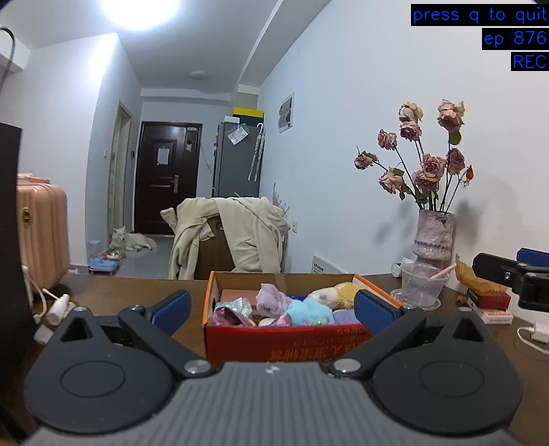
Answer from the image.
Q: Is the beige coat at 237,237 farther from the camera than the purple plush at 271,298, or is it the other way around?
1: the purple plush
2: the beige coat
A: 2
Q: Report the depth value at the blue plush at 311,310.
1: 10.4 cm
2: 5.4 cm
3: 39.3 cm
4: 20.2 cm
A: 3
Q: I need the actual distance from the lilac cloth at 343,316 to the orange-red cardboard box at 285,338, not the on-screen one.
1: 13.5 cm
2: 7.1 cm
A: 1
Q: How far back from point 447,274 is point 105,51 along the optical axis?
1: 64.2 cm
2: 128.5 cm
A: 2
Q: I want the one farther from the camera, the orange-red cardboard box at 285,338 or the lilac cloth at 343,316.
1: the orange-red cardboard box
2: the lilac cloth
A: 2
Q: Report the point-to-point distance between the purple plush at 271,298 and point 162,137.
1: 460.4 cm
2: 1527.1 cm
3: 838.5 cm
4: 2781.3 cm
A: 1
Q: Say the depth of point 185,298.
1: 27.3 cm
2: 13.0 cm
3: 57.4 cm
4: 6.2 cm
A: 2
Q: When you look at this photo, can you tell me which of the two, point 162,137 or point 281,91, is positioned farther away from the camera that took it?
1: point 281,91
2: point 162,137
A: 2
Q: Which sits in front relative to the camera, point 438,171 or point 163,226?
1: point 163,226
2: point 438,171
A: 2
